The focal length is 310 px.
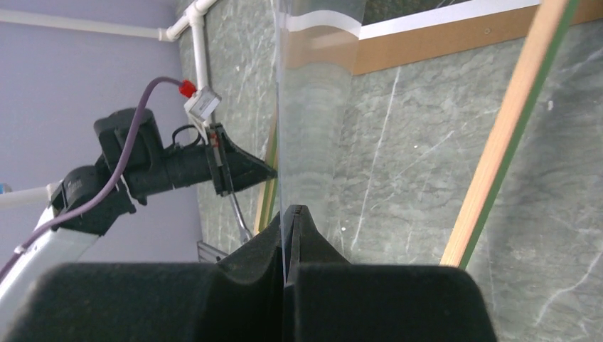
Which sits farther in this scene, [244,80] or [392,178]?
[244,80]

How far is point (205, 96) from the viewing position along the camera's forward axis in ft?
1.33

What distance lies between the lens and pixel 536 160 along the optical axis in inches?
10.61

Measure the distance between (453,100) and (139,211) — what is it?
2.724 ft

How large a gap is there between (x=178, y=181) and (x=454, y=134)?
0.35 m

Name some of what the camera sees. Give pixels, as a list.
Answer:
- thin clear pane (313, 129)

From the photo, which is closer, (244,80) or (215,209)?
(244,80)

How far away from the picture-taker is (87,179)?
38.3 cm

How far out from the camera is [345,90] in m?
0.41

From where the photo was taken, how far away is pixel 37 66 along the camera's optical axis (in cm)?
70.4

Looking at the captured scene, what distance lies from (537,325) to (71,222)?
515mm

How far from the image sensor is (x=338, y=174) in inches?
17.97

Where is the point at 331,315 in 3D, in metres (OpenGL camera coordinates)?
(0.002, -0.014, -0.030)

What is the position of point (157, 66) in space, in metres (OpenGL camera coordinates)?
(-0.422, 0.289, -0.864)

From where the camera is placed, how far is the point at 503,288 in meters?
0.30

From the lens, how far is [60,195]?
1.278 ft

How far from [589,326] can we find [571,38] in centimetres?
23.7

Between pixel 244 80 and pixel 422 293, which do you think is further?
pixel 244 80
